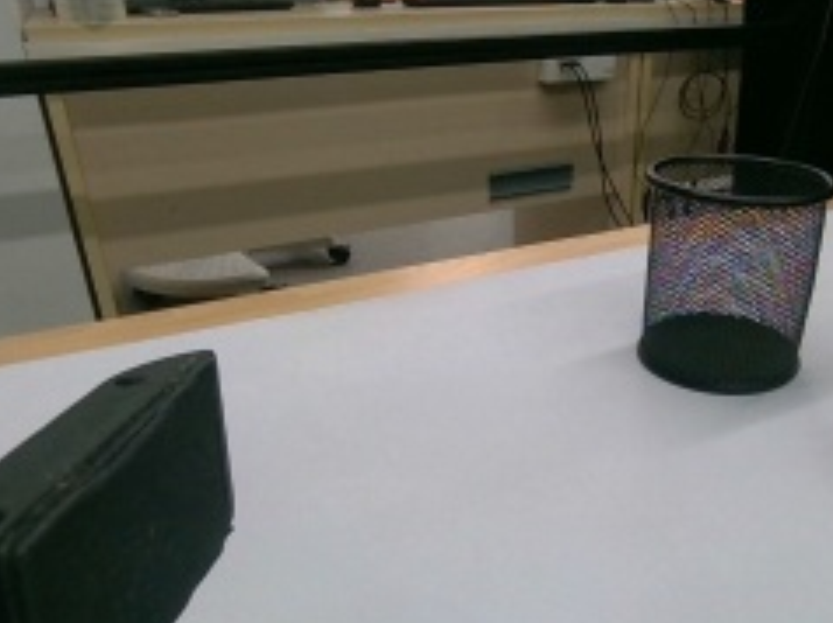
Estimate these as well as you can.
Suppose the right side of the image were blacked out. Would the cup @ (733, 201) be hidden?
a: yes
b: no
a
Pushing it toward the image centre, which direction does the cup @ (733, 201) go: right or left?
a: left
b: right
a
